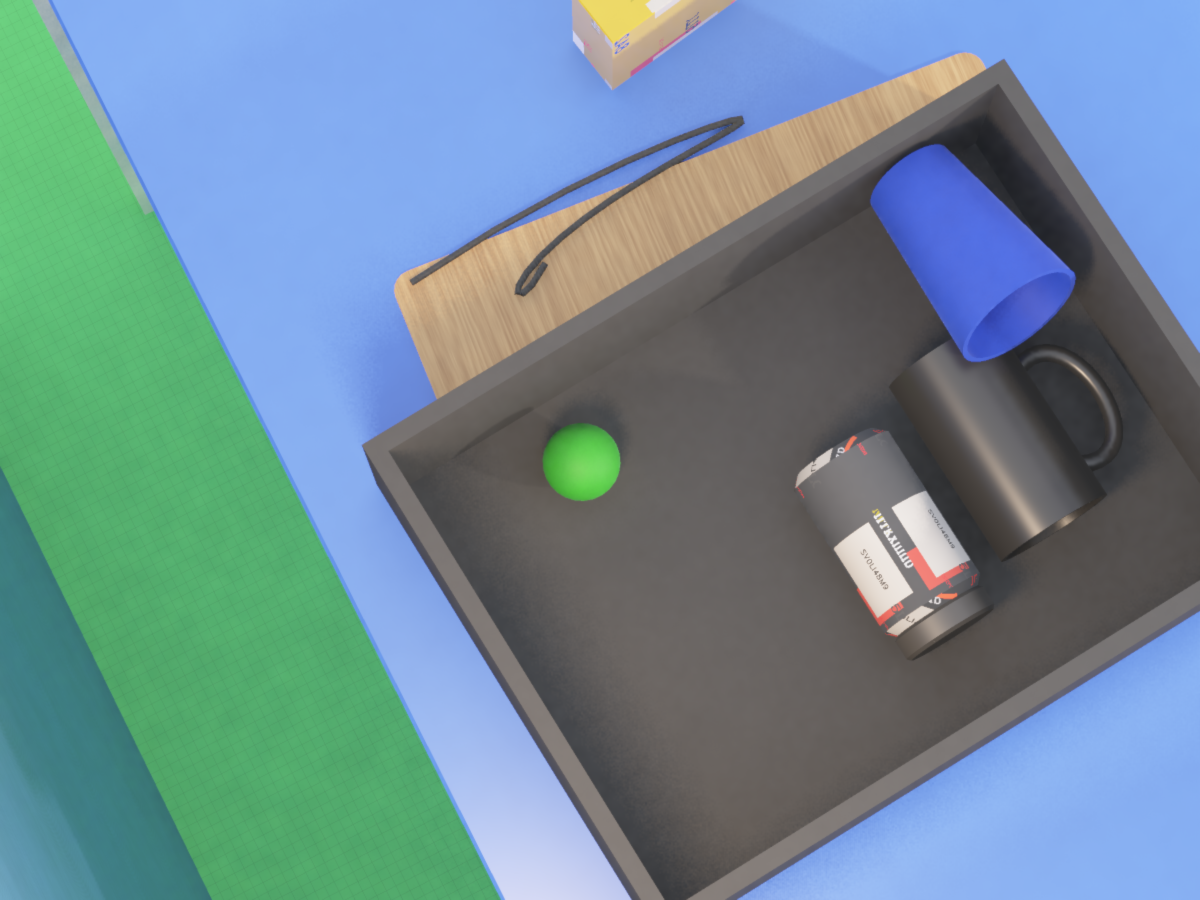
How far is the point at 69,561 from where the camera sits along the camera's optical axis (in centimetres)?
276.8

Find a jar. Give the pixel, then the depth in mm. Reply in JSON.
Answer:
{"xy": [893, 542], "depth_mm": 1844}

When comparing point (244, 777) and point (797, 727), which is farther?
point (244, 777)

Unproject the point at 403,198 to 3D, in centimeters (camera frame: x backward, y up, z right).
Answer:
(-194.8, 14.2, -11.1)

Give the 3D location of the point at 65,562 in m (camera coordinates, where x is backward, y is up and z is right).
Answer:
(-2.768, -0.091, -0.430)

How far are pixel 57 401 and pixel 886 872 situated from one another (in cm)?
112.6

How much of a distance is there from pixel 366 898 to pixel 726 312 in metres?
0.934

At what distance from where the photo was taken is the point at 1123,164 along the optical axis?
1950 mm

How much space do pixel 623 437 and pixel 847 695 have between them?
7.47 inches

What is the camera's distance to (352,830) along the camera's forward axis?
272.8cm

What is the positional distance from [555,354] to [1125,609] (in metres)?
0.353

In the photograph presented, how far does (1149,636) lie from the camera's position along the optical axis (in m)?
1.800

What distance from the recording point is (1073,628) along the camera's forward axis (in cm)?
189.7

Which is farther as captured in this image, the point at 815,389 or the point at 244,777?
the point at 244,777

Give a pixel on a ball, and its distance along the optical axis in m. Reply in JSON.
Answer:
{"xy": [581, 461], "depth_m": 1.872}

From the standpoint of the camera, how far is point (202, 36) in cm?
196.6

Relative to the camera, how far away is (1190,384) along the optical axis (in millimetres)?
1816

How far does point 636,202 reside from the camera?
194.5 cm

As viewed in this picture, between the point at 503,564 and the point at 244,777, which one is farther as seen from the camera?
the point at 244,777
